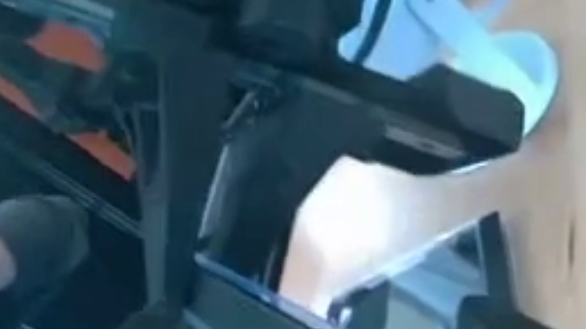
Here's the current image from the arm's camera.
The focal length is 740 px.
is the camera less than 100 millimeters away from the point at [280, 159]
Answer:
No
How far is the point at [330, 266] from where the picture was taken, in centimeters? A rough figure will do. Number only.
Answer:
51
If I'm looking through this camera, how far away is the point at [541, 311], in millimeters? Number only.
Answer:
353
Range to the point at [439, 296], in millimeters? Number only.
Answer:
409
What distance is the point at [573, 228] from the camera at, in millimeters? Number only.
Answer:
370
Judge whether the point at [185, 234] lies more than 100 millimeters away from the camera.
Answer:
Yes
